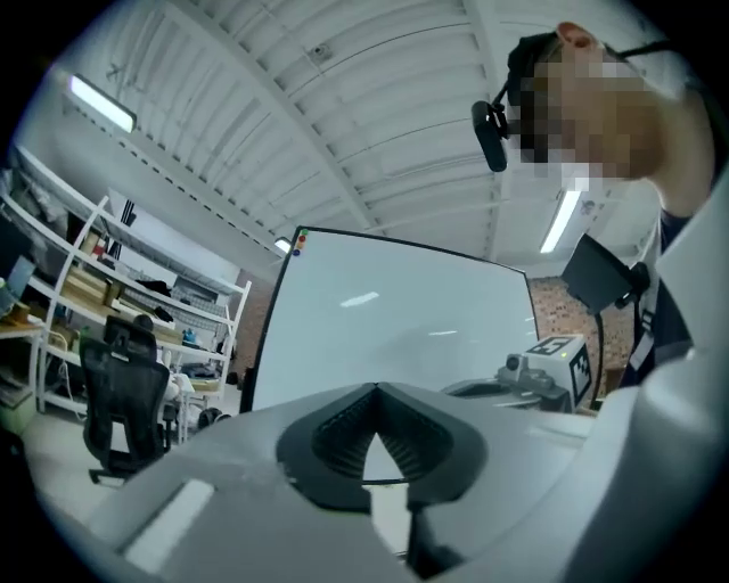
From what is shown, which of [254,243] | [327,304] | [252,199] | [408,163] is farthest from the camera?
[254,243]

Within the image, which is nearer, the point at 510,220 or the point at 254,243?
the point at 510,220

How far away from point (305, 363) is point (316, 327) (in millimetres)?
118

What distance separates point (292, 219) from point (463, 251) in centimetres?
247.9

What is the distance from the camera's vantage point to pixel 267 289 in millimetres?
4629

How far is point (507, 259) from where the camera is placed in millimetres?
2248

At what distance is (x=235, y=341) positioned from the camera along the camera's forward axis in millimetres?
4386

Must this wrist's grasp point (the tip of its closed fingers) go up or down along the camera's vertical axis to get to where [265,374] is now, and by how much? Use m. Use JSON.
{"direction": "down", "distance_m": 0.188}

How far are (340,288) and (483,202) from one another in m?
1.924

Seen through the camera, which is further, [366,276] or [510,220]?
[510,220]

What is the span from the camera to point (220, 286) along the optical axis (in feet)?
5.764

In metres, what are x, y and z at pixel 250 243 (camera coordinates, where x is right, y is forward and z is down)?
(-1.960, 2.451, -0.880)

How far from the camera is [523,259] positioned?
2.160 meters

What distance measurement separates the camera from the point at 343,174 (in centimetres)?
143.6

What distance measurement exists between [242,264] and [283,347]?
281.7 cm

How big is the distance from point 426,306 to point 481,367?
1.013 ft

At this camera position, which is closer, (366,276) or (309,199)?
(366,276)

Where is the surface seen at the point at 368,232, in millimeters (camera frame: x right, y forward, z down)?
(4, 1979, -758)

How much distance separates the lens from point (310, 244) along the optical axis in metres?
0.636

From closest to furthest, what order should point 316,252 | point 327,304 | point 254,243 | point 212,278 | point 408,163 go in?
point 327,304, point 316,252, point 408,163, point 212,278, point 254,243

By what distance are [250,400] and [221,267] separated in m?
5.372

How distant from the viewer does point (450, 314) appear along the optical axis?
60.0 centimetres

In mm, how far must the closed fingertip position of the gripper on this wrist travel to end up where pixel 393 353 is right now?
445

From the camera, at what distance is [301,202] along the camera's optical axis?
180.2 centimetres

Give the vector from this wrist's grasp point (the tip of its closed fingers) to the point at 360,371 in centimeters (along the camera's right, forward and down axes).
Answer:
(-3.1, 38.9, 18.0)

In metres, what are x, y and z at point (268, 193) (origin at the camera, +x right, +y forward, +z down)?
(-1.173, 1.669, -1.213)

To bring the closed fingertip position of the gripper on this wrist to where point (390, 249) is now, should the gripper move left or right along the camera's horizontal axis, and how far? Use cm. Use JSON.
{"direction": "right", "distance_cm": 8.0}
